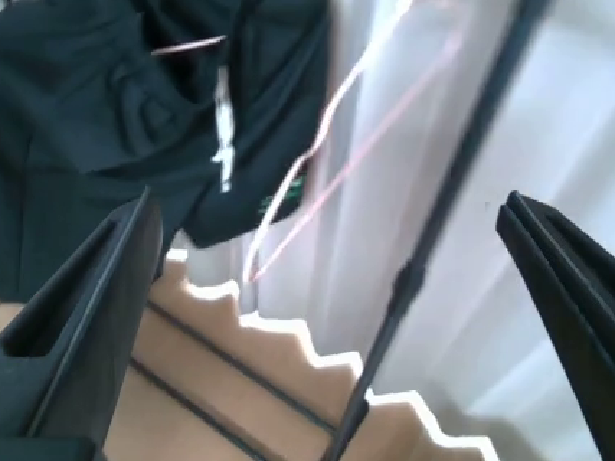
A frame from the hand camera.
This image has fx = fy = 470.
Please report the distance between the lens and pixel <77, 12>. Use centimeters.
Maybe 48.0 centimeters.
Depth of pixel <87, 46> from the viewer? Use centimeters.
I'd estimate 49.7 centimeters.
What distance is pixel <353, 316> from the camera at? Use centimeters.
Approximately 119.9 centimeters.
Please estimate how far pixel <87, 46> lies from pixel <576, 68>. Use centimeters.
Looks like 55.3 centimeters.
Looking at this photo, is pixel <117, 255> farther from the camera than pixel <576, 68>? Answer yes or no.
no
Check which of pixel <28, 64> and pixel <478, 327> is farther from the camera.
I think pixel <478, 327>.
